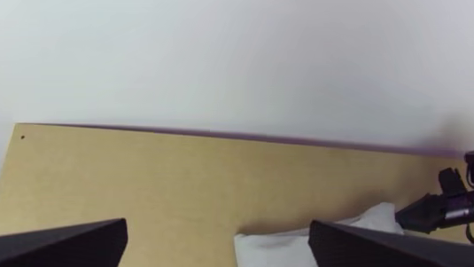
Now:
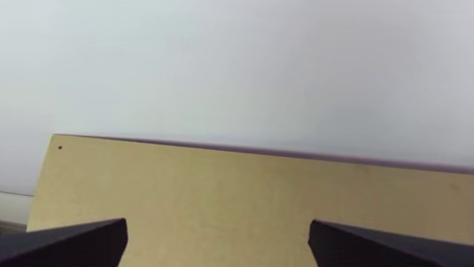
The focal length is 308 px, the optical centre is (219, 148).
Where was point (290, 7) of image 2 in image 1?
out of view
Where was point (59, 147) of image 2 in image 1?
[22, 137]
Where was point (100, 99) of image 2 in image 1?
[61, 85]
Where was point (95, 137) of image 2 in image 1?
[59, 124]
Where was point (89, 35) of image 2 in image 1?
[44, 18]
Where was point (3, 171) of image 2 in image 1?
out of view
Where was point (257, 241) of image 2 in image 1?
[228, 232]
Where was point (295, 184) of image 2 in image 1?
[269, 170]
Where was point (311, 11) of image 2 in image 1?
out of view
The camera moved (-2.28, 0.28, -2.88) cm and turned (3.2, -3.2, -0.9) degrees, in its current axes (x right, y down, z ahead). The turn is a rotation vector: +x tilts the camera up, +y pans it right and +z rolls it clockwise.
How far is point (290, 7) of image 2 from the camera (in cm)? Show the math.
In image 1: out of view, so can't triangulate
Depth: about 32.1 cm
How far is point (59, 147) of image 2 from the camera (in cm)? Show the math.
In image 1: (22, 137)
Lens distortion: too large to triangulate
Depth: about 48.6 cm
